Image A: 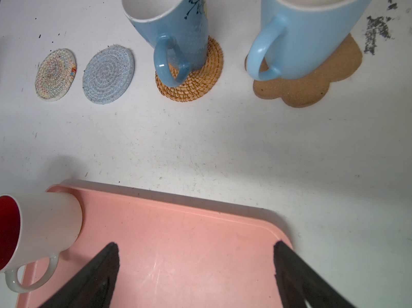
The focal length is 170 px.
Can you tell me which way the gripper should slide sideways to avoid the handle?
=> right
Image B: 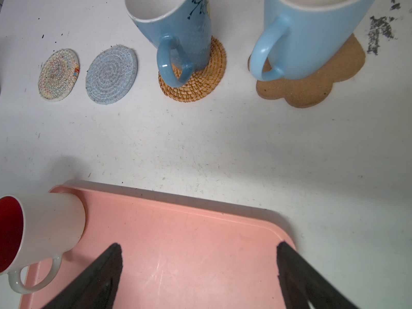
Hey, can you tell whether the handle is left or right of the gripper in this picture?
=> left
